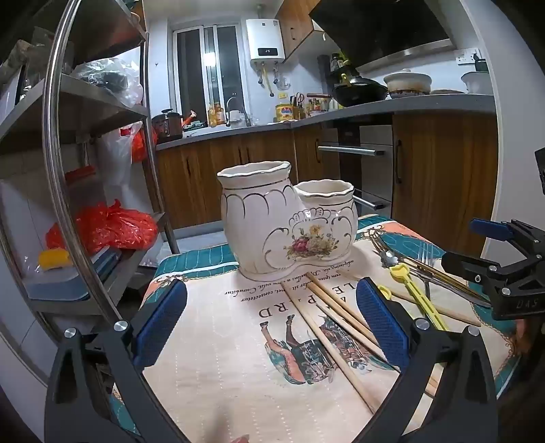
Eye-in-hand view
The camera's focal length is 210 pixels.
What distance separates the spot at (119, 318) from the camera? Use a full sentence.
The spot at (119, 318) sits 308 mm from the camera.

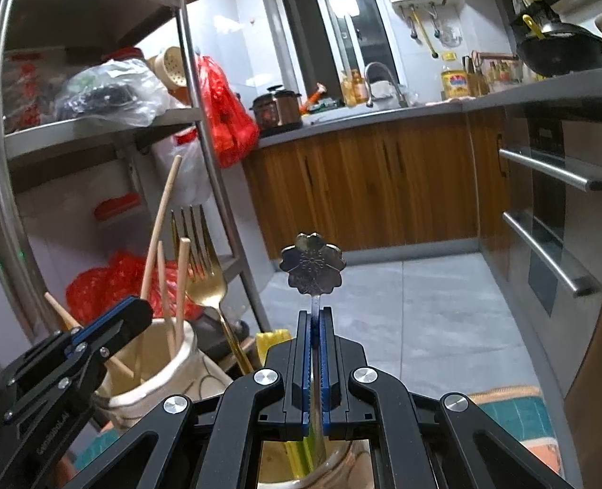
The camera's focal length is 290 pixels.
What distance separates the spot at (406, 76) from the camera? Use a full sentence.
The spot at (406, 76) sits 1576 mm from the camera.

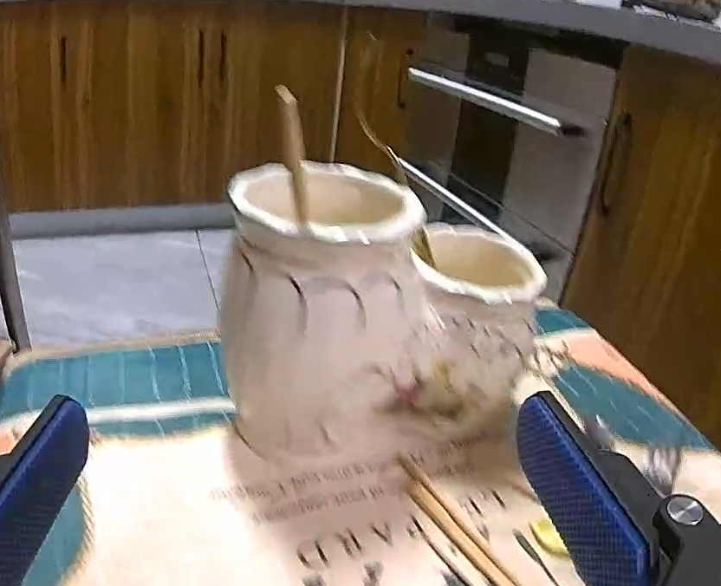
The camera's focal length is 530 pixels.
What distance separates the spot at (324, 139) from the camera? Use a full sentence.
The spot at (324, 139) sits 1641 mm from the camera.

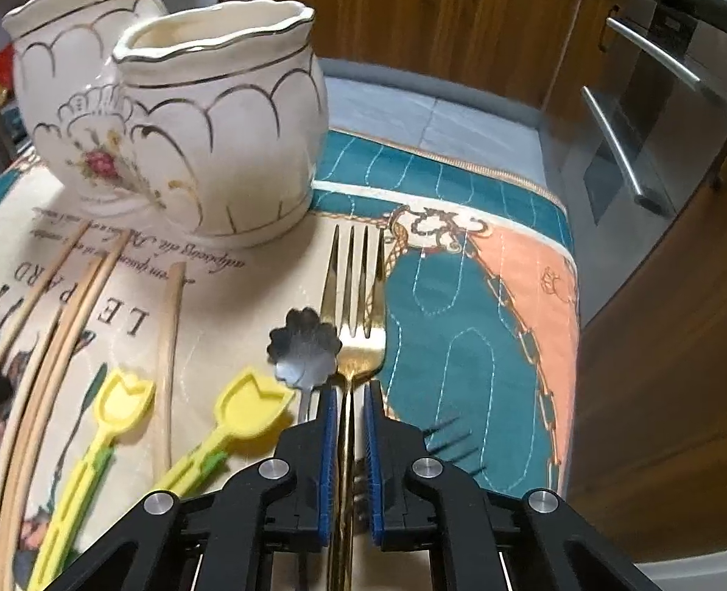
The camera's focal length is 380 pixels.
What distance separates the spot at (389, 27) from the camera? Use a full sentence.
The spot at (389, 27) sits 1173 mm from the camera.

